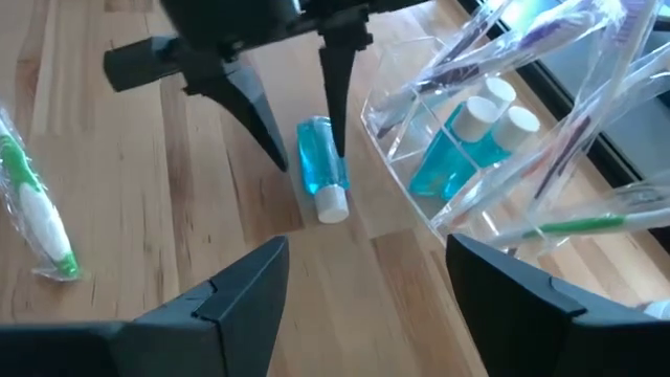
Need depth of the toothbrush located at (38, 211) from the camera. Measure in inches. Tell me briefly.
The toothbrush located at (38, 211) is at a depth of 8.0 in.

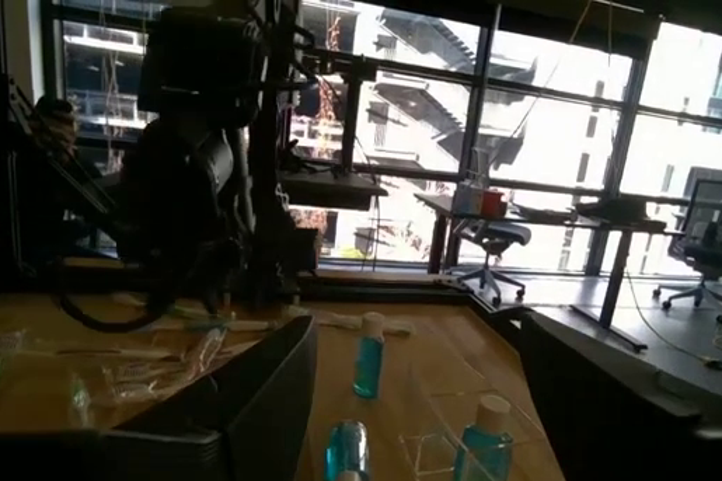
Need depth of the small blue bottle located at (366, 384) from the camera. Measure in inches. Tell me briefly.
The small blue bottle located at (366, 384) is at a depth of 19.5 in.

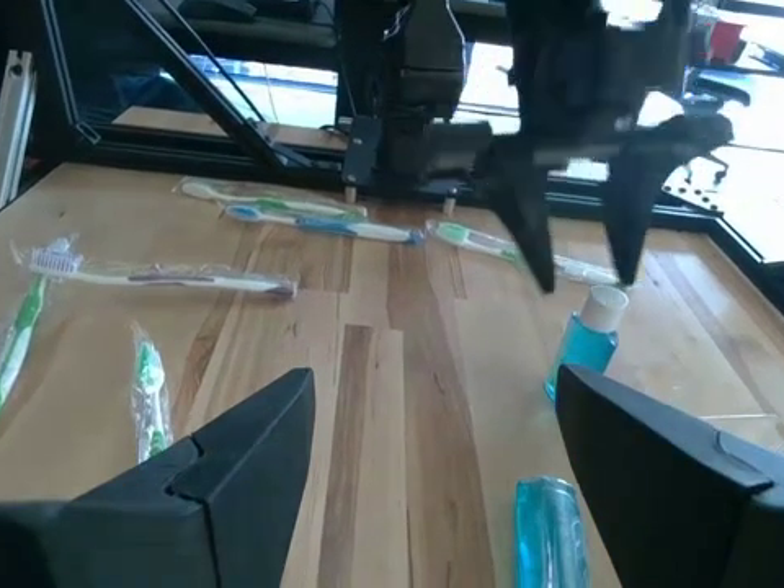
Need depth of the small blue bottle located at (588, 342) from the camera. Measure in inches. Tell me briefly.
The small blue bottle located at (588, 342) is at a depth of 13.0 in.

